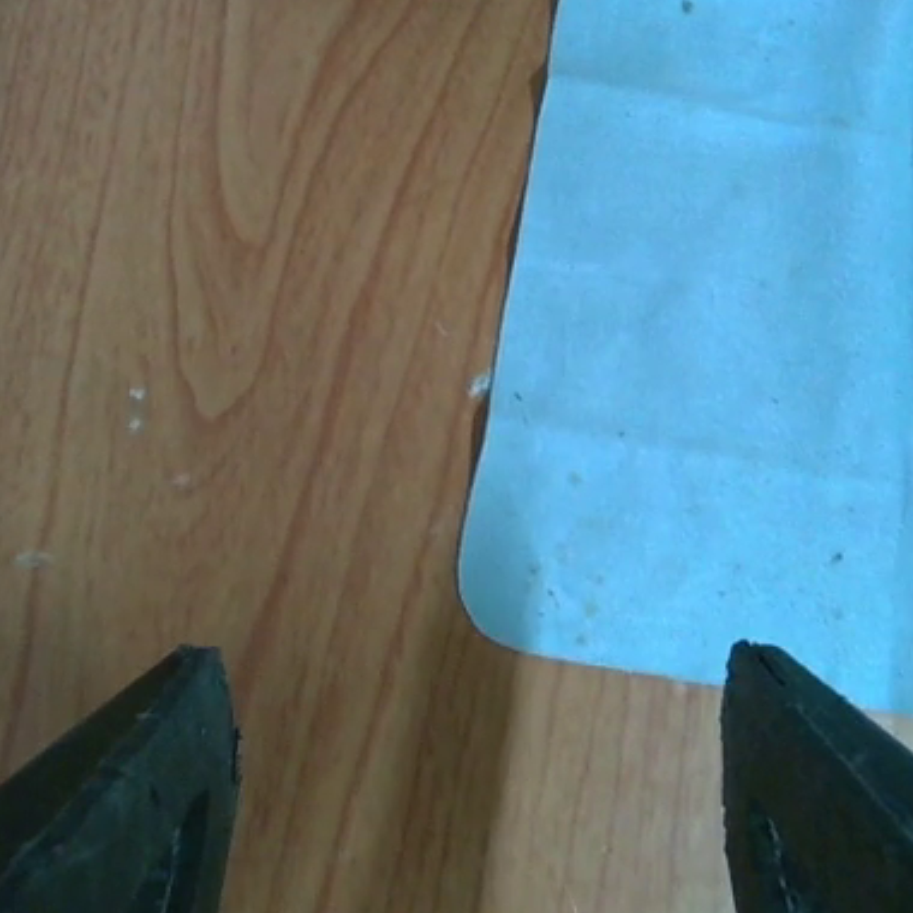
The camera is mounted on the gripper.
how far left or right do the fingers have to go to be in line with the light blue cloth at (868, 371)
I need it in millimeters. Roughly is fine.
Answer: Right by 60 millimeters.
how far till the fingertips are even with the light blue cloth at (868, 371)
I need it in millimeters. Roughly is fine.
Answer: Approximately 58 millimeters.
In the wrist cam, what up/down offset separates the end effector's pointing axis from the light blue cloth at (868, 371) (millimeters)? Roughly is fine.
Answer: Up by 10 millimeters.
